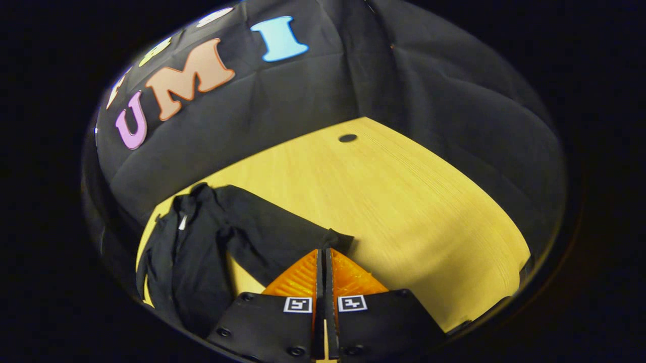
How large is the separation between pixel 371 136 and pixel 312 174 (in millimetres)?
224

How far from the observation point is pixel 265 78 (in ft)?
1.341

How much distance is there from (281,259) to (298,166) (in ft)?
0.879

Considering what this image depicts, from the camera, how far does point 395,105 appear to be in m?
0.549

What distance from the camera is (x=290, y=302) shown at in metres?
0.065

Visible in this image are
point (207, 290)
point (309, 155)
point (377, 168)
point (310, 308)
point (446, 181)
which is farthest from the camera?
point (309, 155)

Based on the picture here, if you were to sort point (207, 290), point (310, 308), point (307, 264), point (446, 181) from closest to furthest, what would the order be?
point (310, 308) → point (307, 264) → point (207, 290) → point (446, 181)

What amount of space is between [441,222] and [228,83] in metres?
0.725

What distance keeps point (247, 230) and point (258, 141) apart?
431 mm

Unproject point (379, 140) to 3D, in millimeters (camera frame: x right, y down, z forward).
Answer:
(161, -173, 403)

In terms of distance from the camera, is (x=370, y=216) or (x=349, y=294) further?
(x=370, y=216)

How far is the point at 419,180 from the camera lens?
26.3cm

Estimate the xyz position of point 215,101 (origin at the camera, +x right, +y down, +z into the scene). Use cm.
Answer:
(-37.5, -39.4, 41.3)

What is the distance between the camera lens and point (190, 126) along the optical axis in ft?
1.457

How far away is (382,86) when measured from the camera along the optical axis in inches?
19.25

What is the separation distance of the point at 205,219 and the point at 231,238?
0.140 metres

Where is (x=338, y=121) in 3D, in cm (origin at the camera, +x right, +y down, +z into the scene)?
(7.3, -32.6, 57.2)

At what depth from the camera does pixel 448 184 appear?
0.235 metres

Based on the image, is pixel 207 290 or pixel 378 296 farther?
pixel 207 290

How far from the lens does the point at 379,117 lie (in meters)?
0.581

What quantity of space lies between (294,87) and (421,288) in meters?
0.669

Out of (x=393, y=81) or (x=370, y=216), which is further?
(x=393, y=81)

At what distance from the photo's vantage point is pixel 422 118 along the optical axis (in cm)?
52.5
